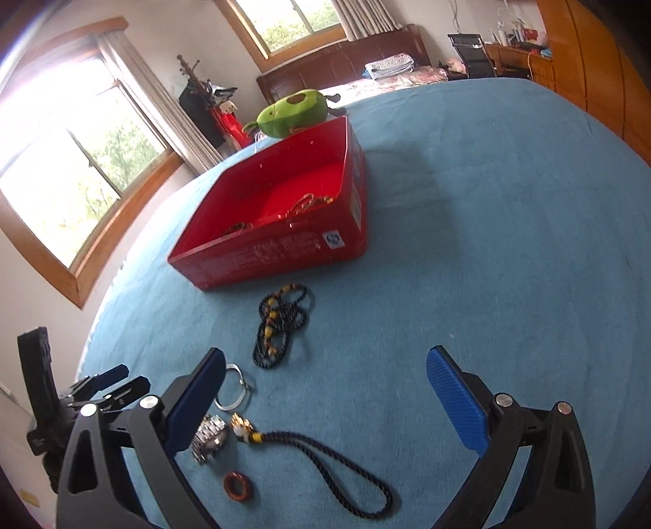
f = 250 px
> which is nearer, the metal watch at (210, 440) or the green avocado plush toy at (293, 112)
The metal watch.
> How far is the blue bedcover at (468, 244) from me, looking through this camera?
19.2 centimetres.
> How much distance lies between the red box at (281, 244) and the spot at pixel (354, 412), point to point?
15.9 centimetres.
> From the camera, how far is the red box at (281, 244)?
23.3 centimetres.
